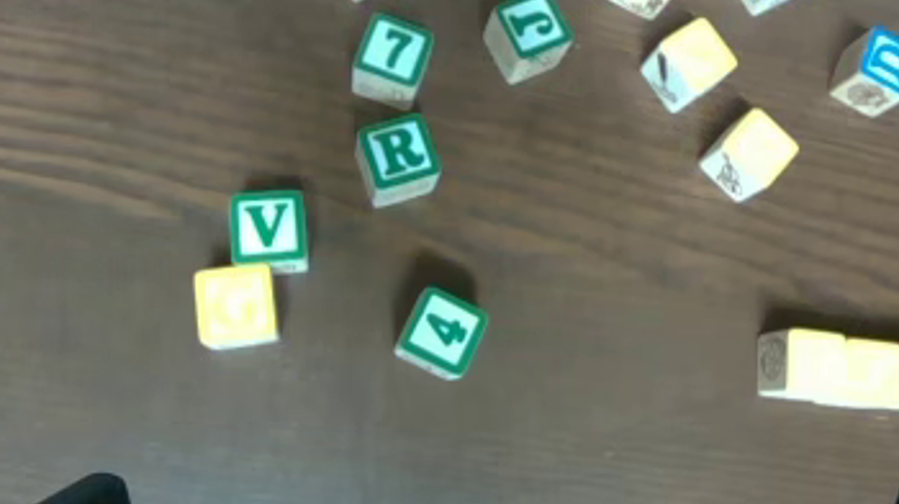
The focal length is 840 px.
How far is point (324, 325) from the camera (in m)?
0.38
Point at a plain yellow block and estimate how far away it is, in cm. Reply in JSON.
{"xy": [232, 289], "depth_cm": 34.2}
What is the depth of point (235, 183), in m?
0.38
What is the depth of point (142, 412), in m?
0.35
